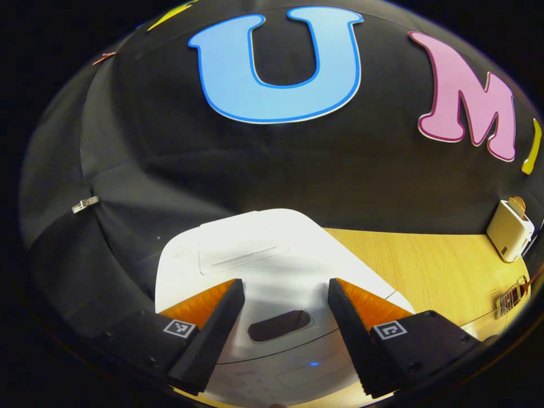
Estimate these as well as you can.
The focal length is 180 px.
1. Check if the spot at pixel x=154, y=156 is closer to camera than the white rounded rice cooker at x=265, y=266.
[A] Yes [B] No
B
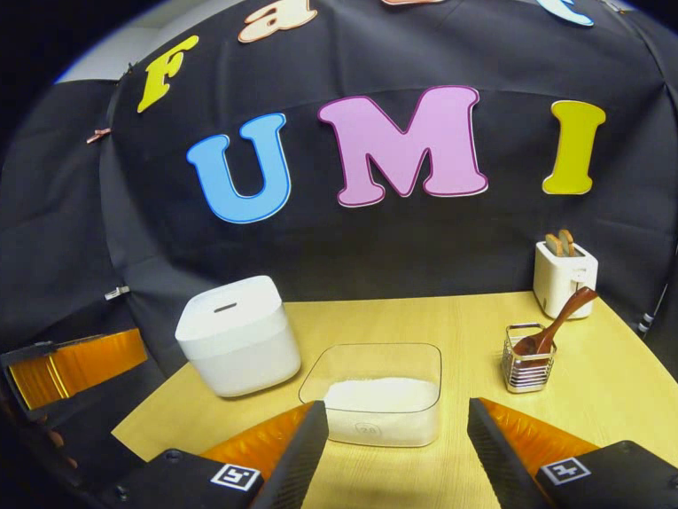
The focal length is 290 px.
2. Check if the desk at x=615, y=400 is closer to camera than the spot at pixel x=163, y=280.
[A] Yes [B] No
A
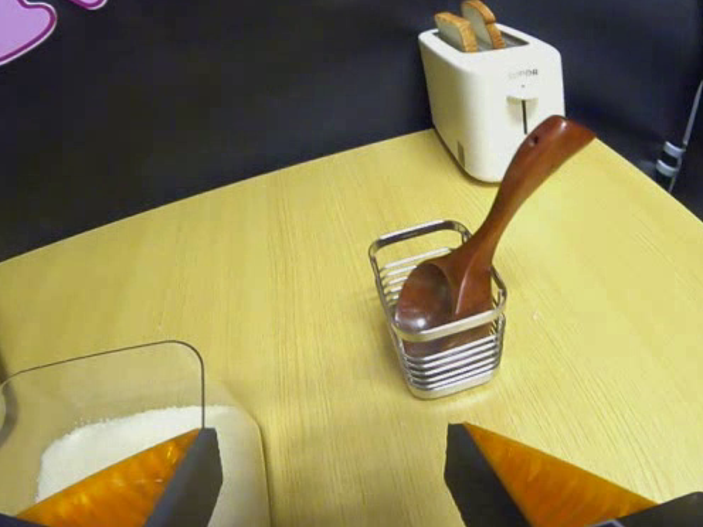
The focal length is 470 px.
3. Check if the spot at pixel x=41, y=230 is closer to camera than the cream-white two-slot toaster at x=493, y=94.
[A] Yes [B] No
B
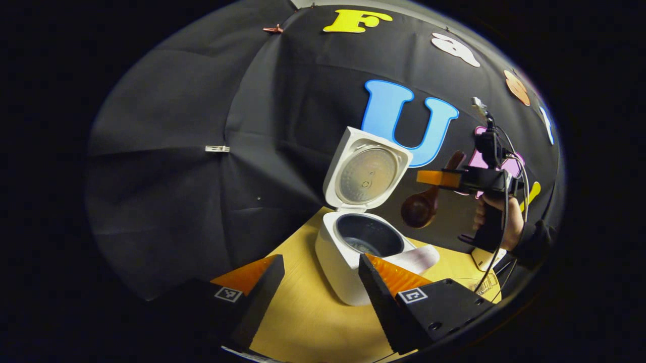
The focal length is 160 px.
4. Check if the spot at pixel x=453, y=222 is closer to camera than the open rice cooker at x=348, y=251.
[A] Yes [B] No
B
